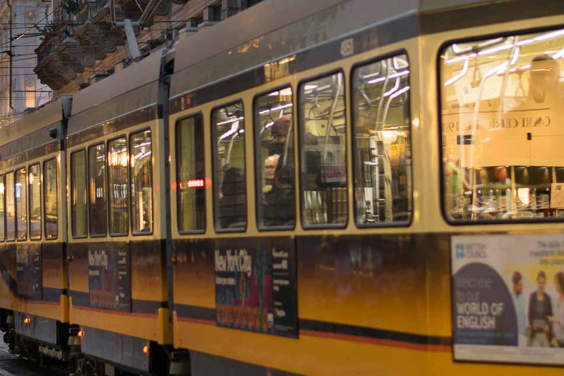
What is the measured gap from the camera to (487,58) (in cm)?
788

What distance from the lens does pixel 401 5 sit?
8366 mm

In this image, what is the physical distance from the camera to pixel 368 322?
28.7ft

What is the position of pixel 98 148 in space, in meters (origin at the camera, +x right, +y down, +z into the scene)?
(-1.77, -0.38, 15.72)

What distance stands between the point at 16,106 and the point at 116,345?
56.0 m

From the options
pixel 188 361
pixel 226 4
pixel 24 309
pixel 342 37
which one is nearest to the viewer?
pixel 342 37

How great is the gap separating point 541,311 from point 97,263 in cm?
862

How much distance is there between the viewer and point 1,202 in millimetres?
22145

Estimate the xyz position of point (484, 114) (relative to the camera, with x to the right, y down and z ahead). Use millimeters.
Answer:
(981, -356, 7887)

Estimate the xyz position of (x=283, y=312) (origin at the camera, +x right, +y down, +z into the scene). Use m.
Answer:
(0.01, 0.77, 10.14)

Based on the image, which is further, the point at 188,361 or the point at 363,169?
the point at 188,361

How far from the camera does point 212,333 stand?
38.3 ft

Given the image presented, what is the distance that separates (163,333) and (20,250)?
297 inches

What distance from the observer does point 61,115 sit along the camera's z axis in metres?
17.8

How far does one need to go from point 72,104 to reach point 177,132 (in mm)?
5064

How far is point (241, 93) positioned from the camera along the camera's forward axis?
10882 millimetres

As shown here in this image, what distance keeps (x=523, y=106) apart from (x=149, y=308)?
6304 mm

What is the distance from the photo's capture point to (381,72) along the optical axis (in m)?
8.58

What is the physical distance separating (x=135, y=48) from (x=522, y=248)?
9713 millimetres

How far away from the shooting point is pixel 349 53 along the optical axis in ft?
29.6

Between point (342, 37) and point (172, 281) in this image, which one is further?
point (172, 281)

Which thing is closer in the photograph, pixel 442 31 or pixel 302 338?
pixel 442 31

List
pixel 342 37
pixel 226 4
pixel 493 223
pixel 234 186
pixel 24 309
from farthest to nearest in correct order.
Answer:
pixel 226 4 → pixel 24 309 → pixel 234 186 → pixel 342 37 → pixel 493 223
